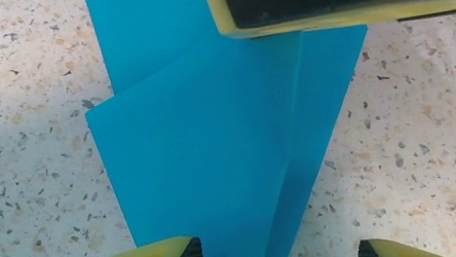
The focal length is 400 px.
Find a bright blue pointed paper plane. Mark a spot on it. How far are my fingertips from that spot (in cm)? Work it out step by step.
Where the fingertips would meet: pixel (280, 256), depth ≈ 9.3 cm
Bright blue pointed paper plane: pixel (212, 133), depth ≈ 12.0 cm
Forward = object depth - fingertip depth = 12.0 - 9.3 = 2.7 cm
Right of the fingertips ≈ -2.0 cm
Down from the fingertips ≈ -2.7 cm
Straight-line distance = √(forward² + right² + down²) = √(2.7² + (-2.0)² + (-2.7)²) = 4.3 cm
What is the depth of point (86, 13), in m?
0.159
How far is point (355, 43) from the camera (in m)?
0.148
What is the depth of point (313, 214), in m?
0.135
